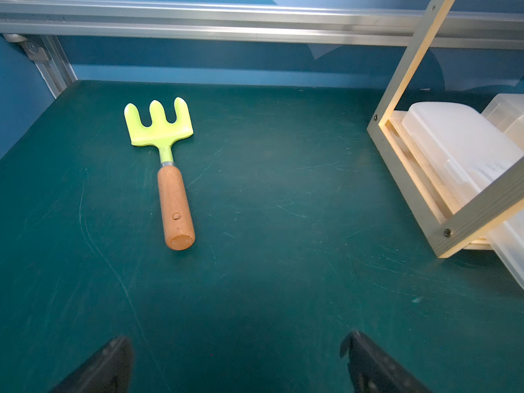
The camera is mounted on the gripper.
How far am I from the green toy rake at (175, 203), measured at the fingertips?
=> 108 mm.
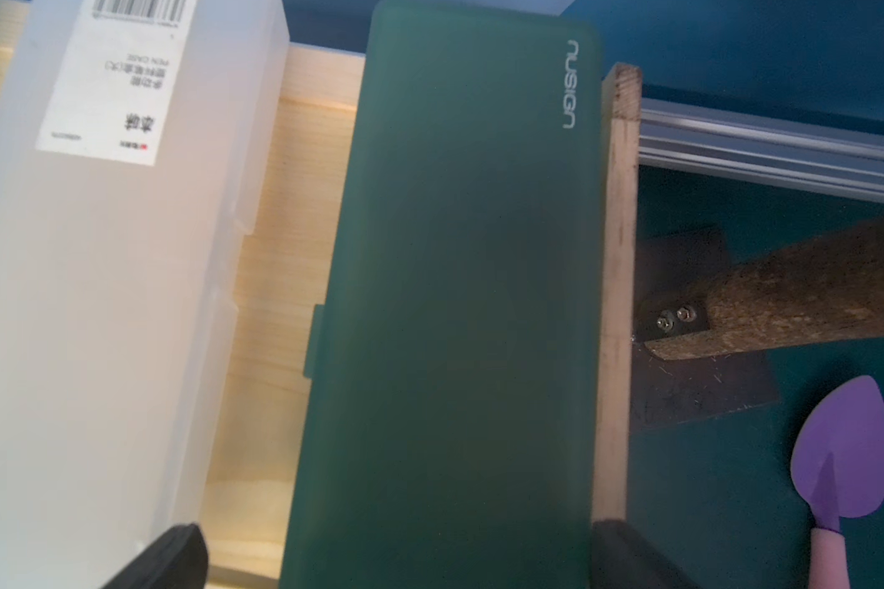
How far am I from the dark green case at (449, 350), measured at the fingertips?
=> 48 mm.
